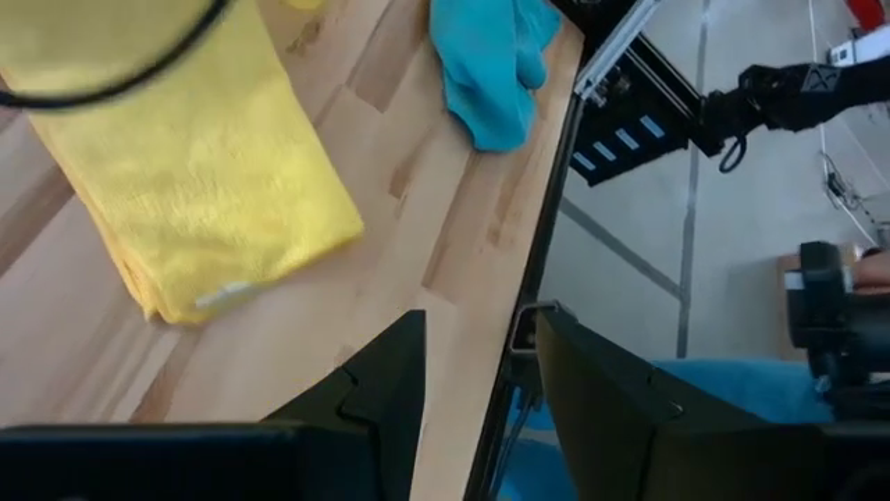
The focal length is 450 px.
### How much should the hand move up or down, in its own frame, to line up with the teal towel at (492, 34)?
up by 10.6 centimeters

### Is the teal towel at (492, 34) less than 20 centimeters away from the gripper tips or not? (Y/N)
N

